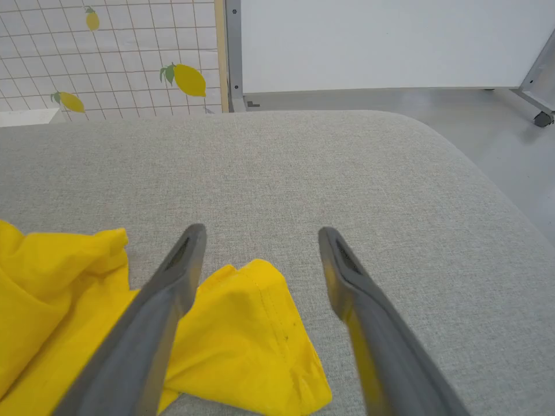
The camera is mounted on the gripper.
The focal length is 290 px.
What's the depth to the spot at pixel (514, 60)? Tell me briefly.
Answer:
The camera is 104.8 cm from the spot at pixel (514, 60).
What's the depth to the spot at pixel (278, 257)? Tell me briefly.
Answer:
The camera is 20.5 cm from the spot at pixel (278, 257).
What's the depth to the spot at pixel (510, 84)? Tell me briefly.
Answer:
The camera is 111.7 cm from the spot at pixel (510, 84).
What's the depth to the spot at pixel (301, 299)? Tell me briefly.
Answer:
The camera is 18.7 cm from the spot at pixel (301, 299).
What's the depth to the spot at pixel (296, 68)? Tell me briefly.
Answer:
The camera is 93.4 cm from the spot at pixel (296, 68).
